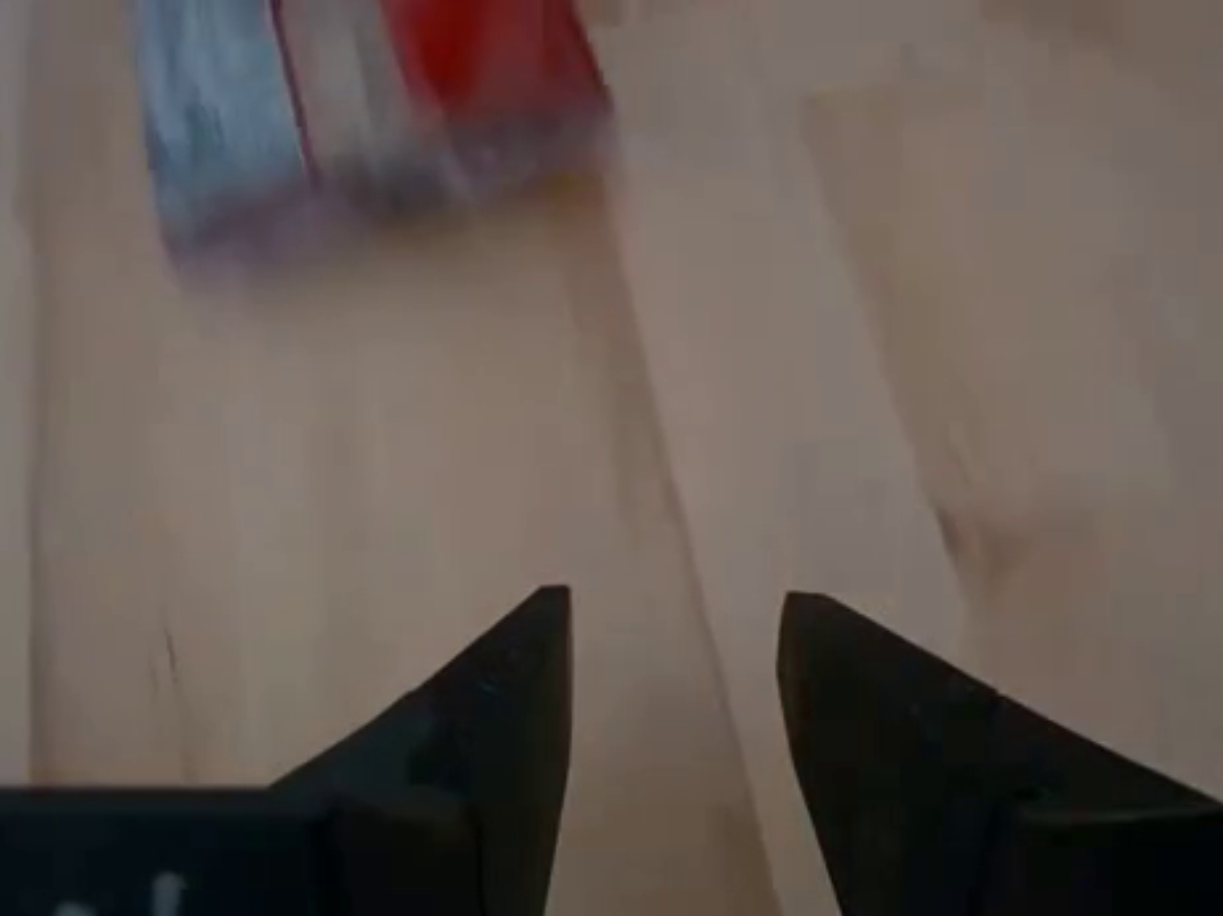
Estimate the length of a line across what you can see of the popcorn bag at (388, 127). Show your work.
Real size ≈ 10.5 cm
Endpoints: (146, 127), (599, 127)
Size in the image = 599 − 146 = 453 px
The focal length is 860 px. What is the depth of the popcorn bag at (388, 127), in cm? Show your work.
Distance = focal length × real size ÷ size in the image = 860 × 10.5 ÷ 453 = 19.9 cm
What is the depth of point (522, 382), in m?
0.180
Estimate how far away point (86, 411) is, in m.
0.192
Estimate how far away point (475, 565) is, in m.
0.170
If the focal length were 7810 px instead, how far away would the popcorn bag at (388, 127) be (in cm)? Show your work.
Distance = focal length × real size ÷ size in the image = 7810 × 10.5 ÷ 453 = 181.0 cm
